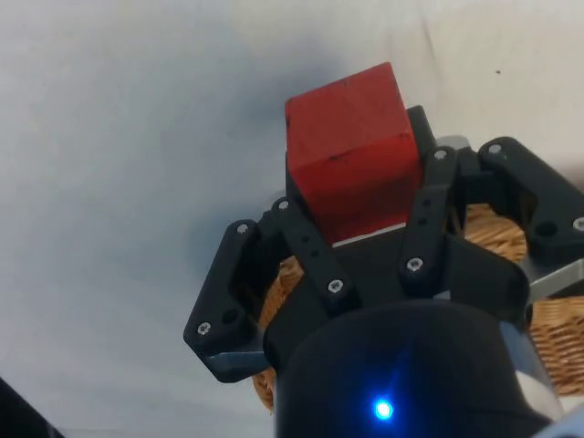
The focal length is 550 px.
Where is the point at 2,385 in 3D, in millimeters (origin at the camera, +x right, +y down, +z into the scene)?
(-291, 156, 558)

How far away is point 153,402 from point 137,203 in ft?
0.878

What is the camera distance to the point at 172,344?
19.33 inches

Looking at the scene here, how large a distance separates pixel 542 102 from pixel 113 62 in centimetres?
24.5

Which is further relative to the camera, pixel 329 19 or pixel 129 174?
pixel 129 174

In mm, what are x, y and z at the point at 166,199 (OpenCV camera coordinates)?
(-86, -20, 374)

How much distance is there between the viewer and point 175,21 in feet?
0.951

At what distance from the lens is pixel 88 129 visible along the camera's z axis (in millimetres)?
335

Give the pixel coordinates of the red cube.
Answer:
(355, 155)

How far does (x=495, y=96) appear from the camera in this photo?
0.324 m

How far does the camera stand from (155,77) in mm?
312

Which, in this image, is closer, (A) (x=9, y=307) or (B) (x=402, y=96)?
(B) (x=402, y=96)

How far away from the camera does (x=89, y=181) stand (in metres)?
0.362

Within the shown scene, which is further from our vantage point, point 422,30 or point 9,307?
point 9,307

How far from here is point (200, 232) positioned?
39.6cm

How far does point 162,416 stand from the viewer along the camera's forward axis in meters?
0.580

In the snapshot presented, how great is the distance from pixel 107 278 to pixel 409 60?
273mm

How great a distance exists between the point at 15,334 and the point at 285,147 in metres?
0.299
